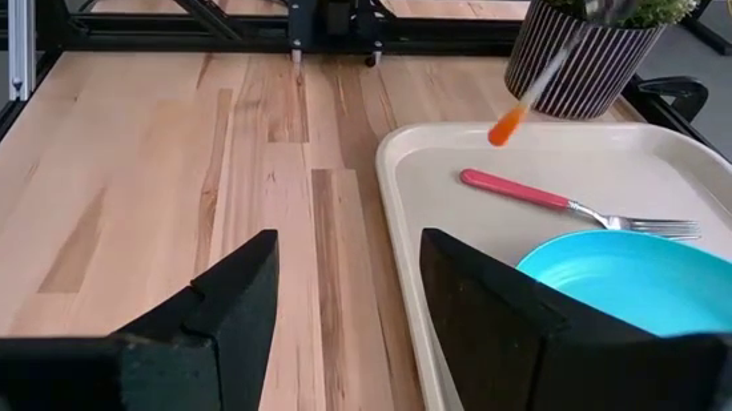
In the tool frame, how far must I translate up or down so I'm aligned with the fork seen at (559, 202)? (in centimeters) Down: 11.1cm
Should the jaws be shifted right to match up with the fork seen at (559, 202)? Yes
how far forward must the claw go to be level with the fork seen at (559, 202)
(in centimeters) 26.4cm
